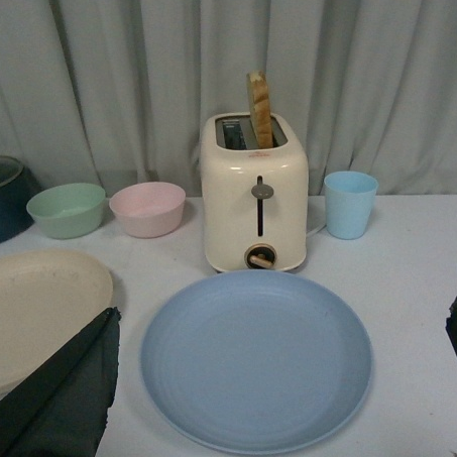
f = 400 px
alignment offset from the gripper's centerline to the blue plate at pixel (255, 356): right: 1.3 cm, then down: 25.6 cm
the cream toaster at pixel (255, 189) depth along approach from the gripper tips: 32.5 cm
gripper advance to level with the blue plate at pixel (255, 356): 20.9 cm
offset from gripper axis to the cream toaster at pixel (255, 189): right: 1.4 cm, then down: 12.3 cm
